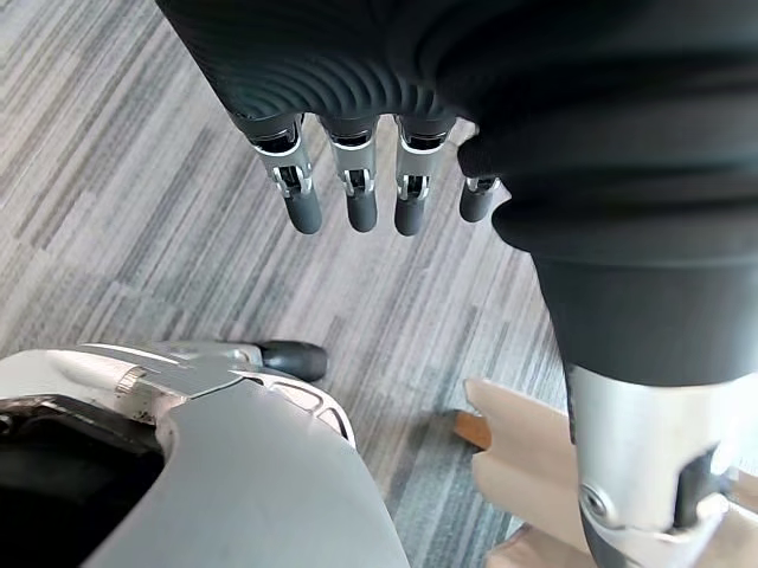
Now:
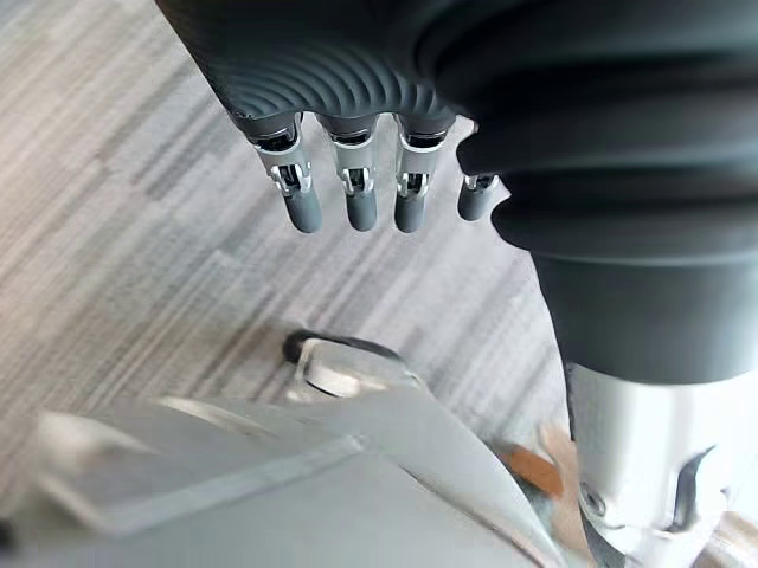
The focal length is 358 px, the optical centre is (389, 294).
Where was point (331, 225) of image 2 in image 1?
[227, 236]
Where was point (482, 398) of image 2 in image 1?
[415, 371]
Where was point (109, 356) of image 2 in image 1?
hidden
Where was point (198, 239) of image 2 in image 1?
[93, 276]
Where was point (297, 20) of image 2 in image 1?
on the gripper
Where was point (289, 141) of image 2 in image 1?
on the gripper
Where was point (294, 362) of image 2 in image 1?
hidden
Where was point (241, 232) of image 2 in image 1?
[135, 261]
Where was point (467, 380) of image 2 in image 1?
[396, 357]
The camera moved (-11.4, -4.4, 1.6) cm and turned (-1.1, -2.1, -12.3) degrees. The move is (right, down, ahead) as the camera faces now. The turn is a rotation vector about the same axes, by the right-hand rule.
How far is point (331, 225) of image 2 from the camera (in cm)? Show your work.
Same point in image 1: (227, 236)
Lens distortion: small
Without the rotation = (227, 236) rotated by (1.1, 2.1, 12.3) degrees = (258, 198)
Shift in x = 258 - 331 = -73 px
Pixels from centre = 258 - 389 = -131 px
Depth = (focal length * move right - pixels from centre * move ahead) / shift = (358 * (-11.4) - (-131) * 1.6) / (-73) = (-4081.2 - (-209.6)) / (-73) = -3871.6 / (-73) = 53.0 cm
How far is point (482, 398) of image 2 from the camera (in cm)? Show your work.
Same point in image 1: (415, 371)
Lens distortion: small
Without the rotation = (415, 371) rotated by (1.1, 2.1, 12.3) degrees = (412, 369)
Shift in x = 412 - 482 = -70 px
Pixels from centre = 412 - 389 = 23 px
Depth = (focal length * move right - pixels from centre * move ahead) / shift = (358 * (-11.4) - 23 * 1.6) / (-70) = (-4081.2 - 36.8) / (-70) = -4118 / (-70) = 58.8 cm
